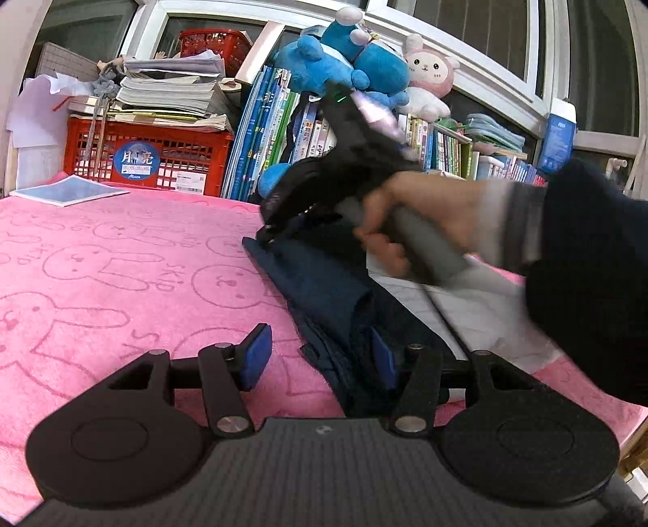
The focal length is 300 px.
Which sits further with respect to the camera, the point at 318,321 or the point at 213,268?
the point at 213,268

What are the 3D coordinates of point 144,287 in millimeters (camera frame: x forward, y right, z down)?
(178, -120, 17)

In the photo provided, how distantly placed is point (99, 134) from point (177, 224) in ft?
1.054

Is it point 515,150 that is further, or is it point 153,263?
point 515,150

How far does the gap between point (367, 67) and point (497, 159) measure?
0.427 metres

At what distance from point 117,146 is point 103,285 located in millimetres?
441

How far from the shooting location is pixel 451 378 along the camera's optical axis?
3.40 inches

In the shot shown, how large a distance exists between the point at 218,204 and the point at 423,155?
19.32 inches

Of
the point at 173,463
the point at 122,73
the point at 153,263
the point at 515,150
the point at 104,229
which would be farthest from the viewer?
the point at 515,150

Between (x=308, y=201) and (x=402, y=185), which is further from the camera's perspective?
(x=308, y=201)

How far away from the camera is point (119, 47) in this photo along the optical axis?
49.6 cm

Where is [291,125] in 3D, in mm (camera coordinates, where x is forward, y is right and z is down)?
(550, -63, -268)

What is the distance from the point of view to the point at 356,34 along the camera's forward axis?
48.6cm

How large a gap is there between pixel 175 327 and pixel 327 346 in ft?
0.275

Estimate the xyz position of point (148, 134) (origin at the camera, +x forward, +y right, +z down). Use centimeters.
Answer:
(45.1, -31.9, -23.3)

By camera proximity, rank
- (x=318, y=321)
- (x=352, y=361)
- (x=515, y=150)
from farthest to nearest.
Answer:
(x=515, y=150)
(x=318, y=321)
(x=352, y=361)

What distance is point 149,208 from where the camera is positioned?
36.9 centimetres

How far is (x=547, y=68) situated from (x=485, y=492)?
1.339 metres

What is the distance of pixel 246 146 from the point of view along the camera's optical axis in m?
0.525

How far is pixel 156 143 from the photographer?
46.6 cm

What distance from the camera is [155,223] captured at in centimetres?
31.8

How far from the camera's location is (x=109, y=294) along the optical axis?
15.6cm

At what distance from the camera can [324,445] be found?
5.3cm
